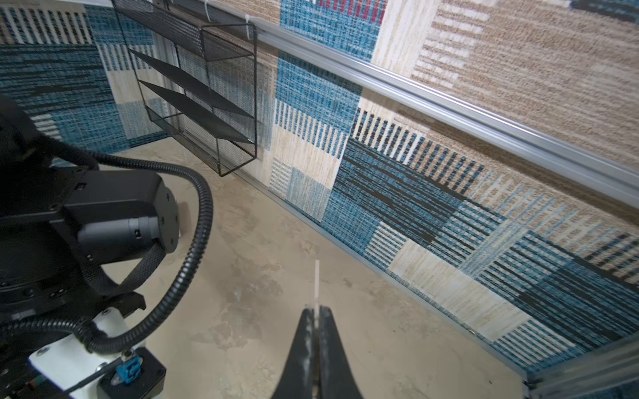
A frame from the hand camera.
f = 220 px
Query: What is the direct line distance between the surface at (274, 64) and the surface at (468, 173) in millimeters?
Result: 455 millimeters.
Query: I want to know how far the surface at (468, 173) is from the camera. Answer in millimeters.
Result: 391 millimeters.
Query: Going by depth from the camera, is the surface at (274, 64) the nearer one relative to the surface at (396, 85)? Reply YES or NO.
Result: NO.
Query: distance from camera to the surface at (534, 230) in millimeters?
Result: 372 millimeters.
